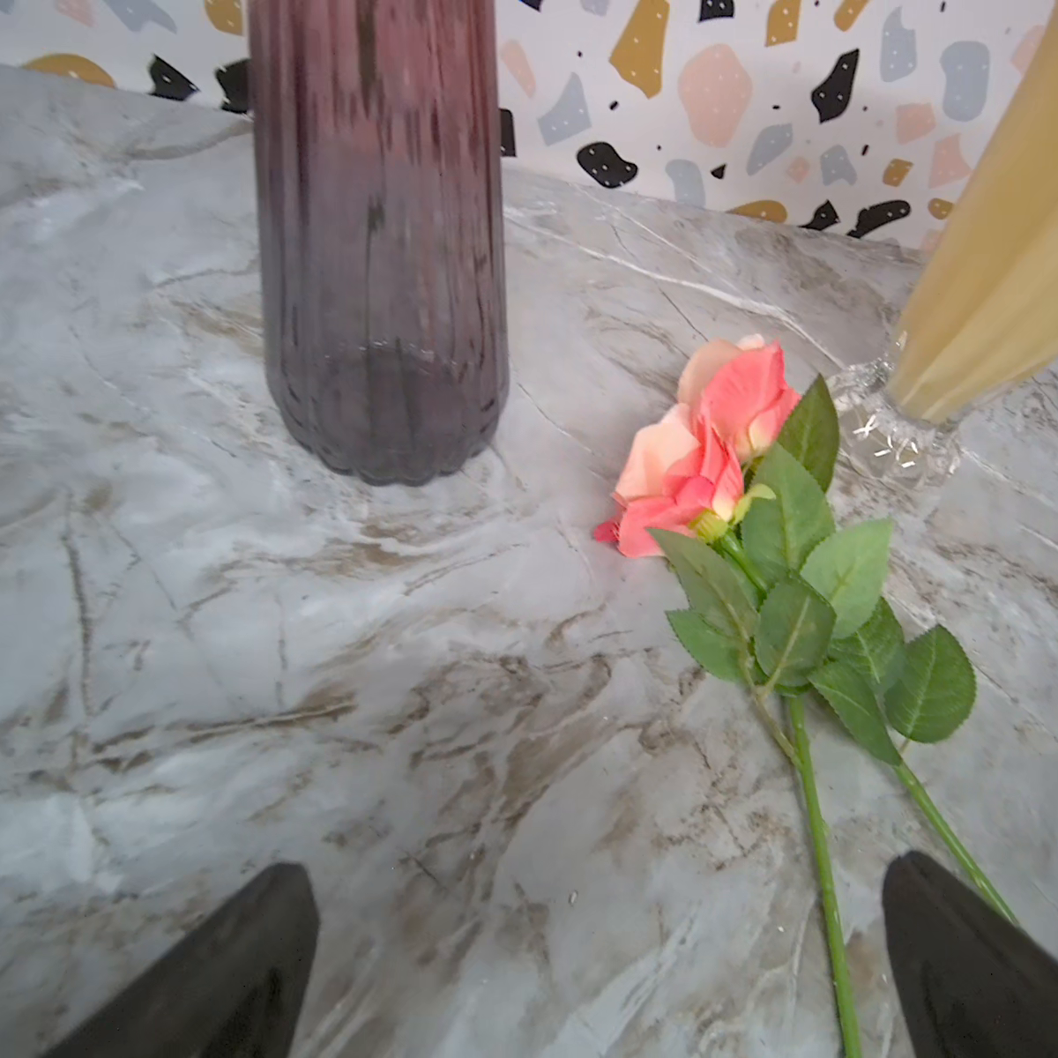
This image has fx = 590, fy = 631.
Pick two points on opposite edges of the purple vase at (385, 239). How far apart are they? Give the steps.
Real size ≈ 8.4 cm
Opposite edges: (261, 245), (501, 235)
Size in pixels = √((501 - 261)² + (245 - 235)²) = 240 px
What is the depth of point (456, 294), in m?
0.21
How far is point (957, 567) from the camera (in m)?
0.32
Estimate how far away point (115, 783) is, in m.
0.19
